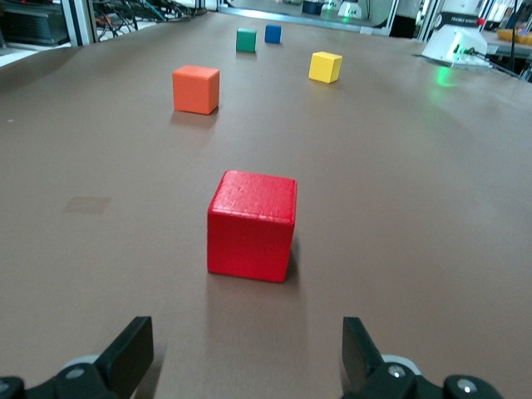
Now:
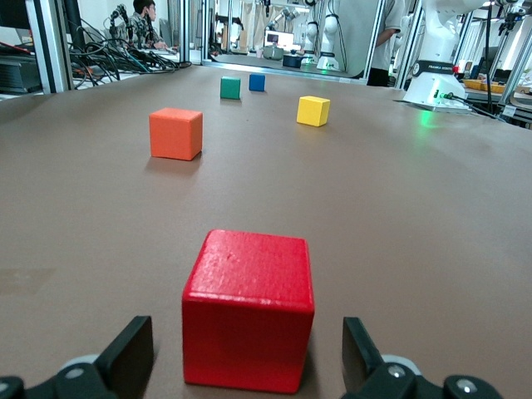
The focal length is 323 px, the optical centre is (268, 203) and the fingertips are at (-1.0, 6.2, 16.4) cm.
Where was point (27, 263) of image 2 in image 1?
[90, 193]
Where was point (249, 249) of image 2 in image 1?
[254, 184]
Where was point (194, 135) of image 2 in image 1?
[212, 91]
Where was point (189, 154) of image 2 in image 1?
[208, 109]
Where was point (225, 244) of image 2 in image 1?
[237, 180]
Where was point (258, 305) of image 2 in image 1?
[257, 218]
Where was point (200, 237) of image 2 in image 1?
[218, 177]
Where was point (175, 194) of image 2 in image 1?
[196, 144]
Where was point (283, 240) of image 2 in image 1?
[278, 179]
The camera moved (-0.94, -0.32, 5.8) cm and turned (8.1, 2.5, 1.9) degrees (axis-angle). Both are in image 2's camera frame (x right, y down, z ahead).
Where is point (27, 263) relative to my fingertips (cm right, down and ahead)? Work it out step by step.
Same point in image 1: (90, 193)
Lens distortion: small
Without the rotation = (90, 193) rotated by (-8.1, -2.5, -1.9) degrees = (70, 246)
Disparity in x = 70 - 27 = 43 px
Pixels from centre = 70 - 268 = -198 px
Depth = (focal length * move right - pixels from centre * move ahead) / disparity = (323 * (-0.94) - (-198) * 5.8) / 43 = (-303.62 - (-1148.4)) / 43 = 844.78 / 43 = 19.6 cm
Right of the camera ~ -14.8 cm
Down from the camera ~ 3.7 cm
Offset = (right, down, depth) - fingertips = (-14.8, 3.7, 19.6) - (-1.0, 6.2, 16.4) = (-13.8, -2.5, 3.2) cm
Is that point where the fingertips would close? no
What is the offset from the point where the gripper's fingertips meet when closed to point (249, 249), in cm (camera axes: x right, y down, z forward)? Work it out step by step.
Same point in image 1: (254, 184)
Lens distortion: small
Without the rotation = (254, 184) rotated by (-8.1, -2.5, -1.9) degrees = (240, 230)
Disparity in y = 230 - 249 = -19 px
Pixels from centre = 230 - 203 = 27 px
Depth = (focal length * move down - pixels from centre * move ahead) / disparity = (323 * (-0.32) - 27 * 5.8) / (-19) = (-103.36 - 156.6) / (-19) = -259.96 / (-19) = 13.7 cm
Right of the camera = (x - centre x) * depth / focal length = (249 - 268) * 13.7 / 323 = -0.8 cm
Down from the camera = (y - centre y) * depth / focal length = (249 - 203) * 13.7 / 323 = 2.0 cm
Offset = (right, down, depth) - fingertips = (-0.8, 2.0, 13.7) - (-1.0, 6.2, 16.4) = (0.2, -4.2, -2.7) cm
Is that point where the fingertips would close? no
